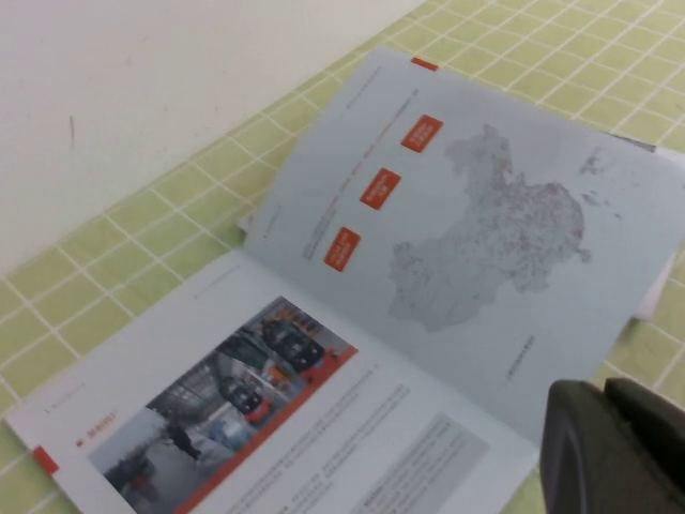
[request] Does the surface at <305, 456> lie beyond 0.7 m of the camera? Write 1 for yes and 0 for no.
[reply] 0
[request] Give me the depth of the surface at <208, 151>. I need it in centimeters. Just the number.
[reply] 64.5
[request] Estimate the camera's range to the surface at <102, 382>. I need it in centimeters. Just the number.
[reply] 46.6
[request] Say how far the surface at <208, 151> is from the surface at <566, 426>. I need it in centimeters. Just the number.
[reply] 58.8
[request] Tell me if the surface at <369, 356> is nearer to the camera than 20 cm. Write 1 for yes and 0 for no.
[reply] 0
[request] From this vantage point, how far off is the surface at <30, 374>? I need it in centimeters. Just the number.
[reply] 47.6
